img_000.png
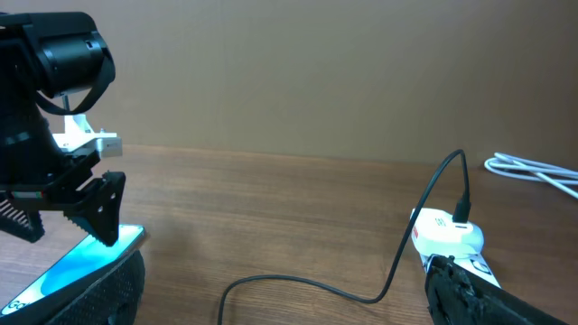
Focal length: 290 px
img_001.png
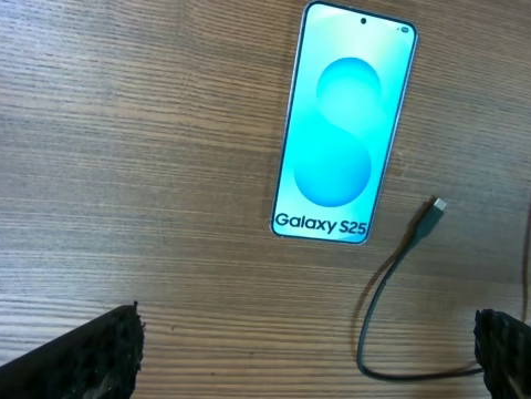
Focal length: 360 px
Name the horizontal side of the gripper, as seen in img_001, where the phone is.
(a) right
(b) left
(a)
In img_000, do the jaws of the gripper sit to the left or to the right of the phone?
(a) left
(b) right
(b)
